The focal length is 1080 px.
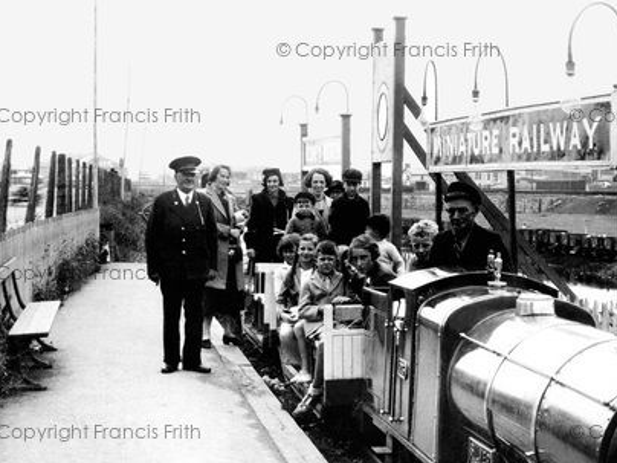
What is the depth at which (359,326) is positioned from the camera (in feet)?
29.2

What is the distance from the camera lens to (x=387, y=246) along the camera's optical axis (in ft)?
34.1

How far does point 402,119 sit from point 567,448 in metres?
6.82

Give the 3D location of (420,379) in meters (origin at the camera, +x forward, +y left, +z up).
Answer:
(6.77, -0.71, -0.94)

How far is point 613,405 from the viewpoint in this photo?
14.1ft

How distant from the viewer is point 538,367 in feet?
16.9

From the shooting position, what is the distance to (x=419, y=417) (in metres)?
6.78

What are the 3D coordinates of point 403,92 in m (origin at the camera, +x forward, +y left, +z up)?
(11.04, -0.98, 1.42)

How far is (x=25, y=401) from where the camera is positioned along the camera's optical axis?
9.67m

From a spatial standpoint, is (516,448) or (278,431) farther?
(278,431)

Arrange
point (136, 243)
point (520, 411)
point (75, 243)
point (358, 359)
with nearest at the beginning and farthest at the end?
point (520, 411) → point (358, 359) → point (75, 243) → point (136, 243)

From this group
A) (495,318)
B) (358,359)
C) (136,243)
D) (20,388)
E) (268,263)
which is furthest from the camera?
(136,243)

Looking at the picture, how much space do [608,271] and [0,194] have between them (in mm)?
28122

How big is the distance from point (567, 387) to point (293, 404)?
6764 mm

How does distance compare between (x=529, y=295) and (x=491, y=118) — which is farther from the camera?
(x=491, y=118)

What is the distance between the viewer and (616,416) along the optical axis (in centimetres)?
427

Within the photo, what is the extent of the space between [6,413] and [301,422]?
2.52 metres

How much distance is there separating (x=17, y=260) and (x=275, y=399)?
557cm

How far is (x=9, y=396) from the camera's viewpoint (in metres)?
9.86

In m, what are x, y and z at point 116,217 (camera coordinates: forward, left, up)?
(37.71, 6.57, 0.46)

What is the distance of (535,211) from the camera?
53.1m

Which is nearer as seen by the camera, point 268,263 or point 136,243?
point 268,263

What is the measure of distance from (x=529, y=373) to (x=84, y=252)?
20.2 m
